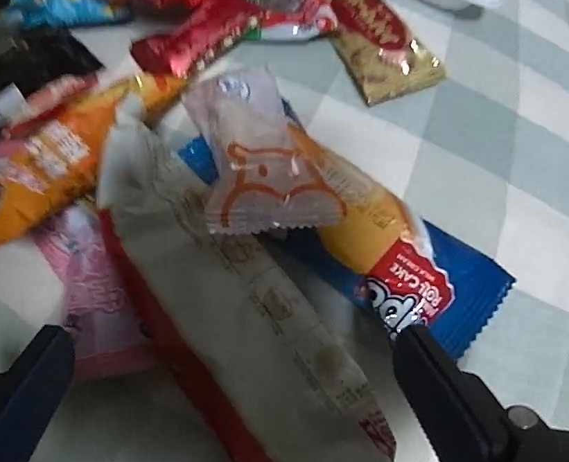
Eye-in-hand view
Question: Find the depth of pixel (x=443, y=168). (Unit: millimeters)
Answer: The depth is 234mm.

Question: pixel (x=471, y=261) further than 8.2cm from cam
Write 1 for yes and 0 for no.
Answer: 1

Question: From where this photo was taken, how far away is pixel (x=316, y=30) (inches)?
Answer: Roughly 9.7in from the viewpoint.

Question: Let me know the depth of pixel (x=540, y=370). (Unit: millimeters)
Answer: The depth is 190mm.

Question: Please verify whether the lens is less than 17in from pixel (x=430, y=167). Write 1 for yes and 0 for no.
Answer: 1

